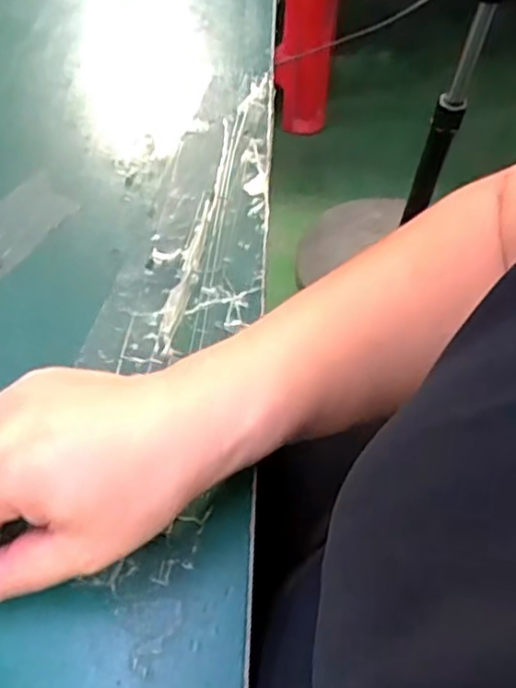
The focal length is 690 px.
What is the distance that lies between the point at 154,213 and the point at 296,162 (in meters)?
1.138

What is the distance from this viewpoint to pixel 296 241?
4.913 feet

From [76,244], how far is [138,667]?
0.758 feet

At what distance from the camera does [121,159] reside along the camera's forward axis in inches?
17.29

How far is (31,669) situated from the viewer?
10.59 inches

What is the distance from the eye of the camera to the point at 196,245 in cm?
39.9

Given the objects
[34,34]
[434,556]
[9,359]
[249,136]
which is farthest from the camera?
[34,34]

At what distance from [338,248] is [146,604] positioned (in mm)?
1208

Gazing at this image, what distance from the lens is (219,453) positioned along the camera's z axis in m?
0.258

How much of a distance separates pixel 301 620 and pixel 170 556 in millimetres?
65

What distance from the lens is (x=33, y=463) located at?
23.1 centimetres

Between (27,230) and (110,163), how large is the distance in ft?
0.247

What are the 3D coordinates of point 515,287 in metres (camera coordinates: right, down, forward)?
(0.083, -0.018, 0.227)

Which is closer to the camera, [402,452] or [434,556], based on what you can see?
[434,556]

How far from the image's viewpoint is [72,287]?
378mm

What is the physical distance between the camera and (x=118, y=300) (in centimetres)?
37.3

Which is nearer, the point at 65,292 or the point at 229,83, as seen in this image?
the point at 65,292

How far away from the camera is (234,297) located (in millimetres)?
377

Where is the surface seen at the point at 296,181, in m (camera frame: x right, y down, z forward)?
(0.082, -0.352, 1.495)

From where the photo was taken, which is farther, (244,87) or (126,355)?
(244,87)

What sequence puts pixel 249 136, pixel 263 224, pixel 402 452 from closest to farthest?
pixel 402 452 < pixel 263 224 < pixel 249 136

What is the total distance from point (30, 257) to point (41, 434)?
17.6cm

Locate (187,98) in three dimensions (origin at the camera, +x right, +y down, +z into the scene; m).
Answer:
(-0.049, -0.170, 0.472)
